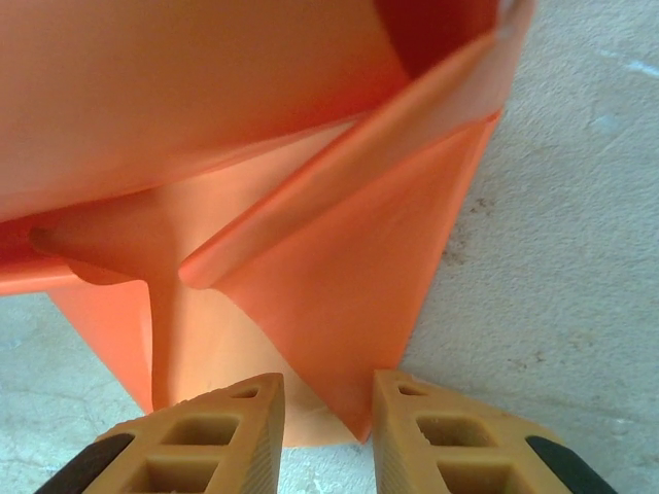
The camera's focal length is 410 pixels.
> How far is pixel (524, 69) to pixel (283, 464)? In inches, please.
About 4.3 inches
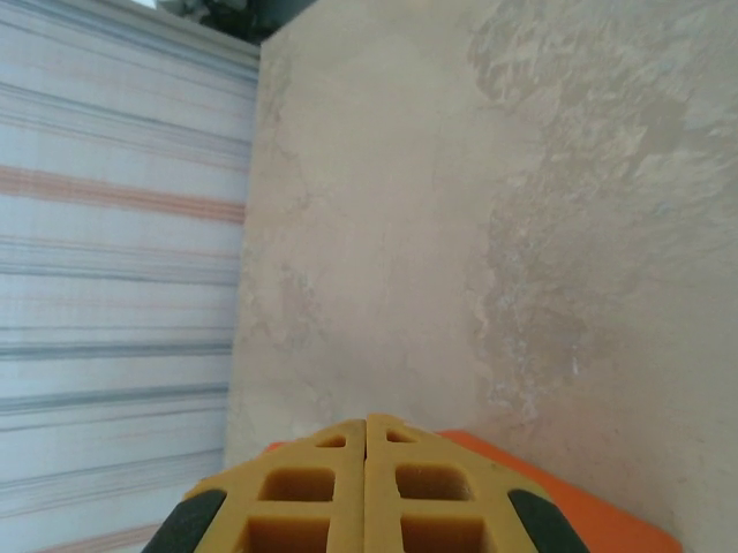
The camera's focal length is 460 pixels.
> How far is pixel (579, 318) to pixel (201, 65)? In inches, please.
About 25.8 inches
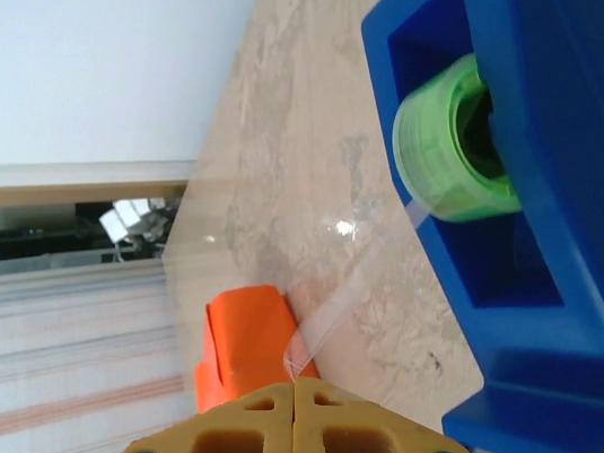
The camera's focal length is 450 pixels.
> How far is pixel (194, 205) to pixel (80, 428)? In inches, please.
About 19.7 inches
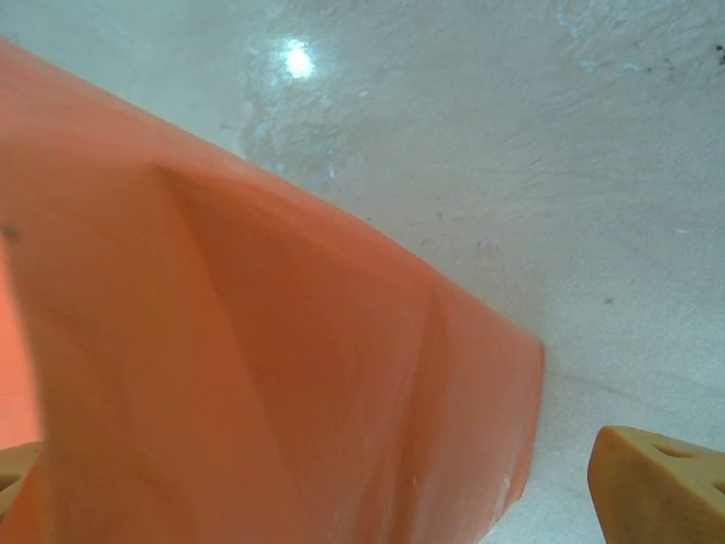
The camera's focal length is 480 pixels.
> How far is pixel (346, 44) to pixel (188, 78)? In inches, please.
About 5.2 inches
